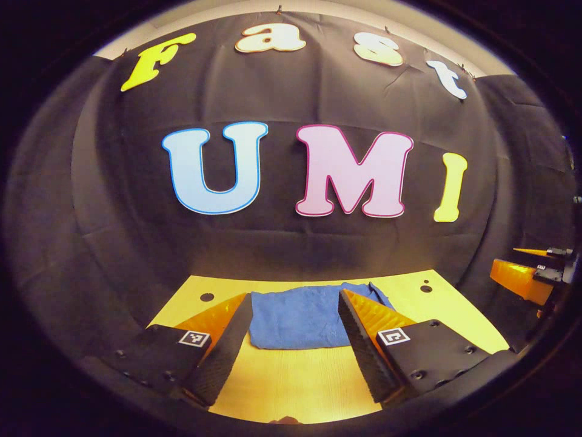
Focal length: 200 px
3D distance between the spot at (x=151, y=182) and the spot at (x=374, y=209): 744mm.
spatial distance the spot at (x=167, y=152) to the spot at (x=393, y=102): 714mm.
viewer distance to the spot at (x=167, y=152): 483mm.
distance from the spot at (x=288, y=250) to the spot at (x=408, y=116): 650mm.
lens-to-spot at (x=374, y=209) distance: 574mm.
